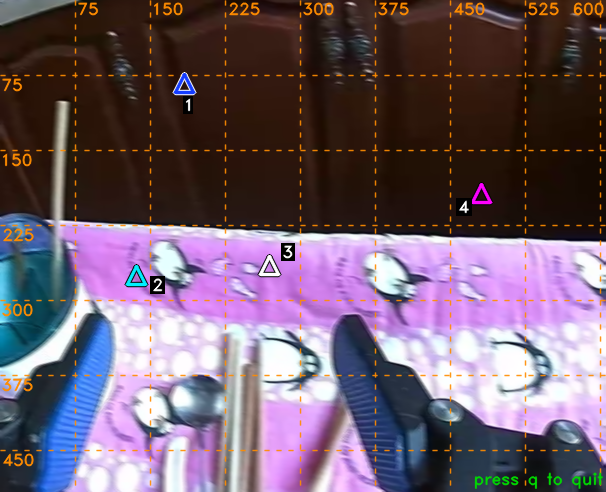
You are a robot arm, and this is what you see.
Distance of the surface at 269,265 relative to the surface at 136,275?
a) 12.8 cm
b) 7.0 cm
a
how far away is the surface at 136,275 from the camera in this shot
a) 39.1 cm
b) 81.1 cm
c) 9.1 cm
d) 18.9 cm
a
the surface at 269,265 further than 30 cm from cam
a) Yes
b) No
a
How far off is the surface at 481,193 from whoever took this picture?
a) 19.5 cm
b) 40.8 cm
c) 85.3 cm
c
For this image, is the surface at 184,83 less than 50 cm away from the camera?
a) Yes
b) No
b
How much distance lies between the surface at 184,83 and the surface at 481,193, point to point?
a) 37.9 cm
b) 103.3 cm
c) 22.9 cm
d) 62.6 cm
d
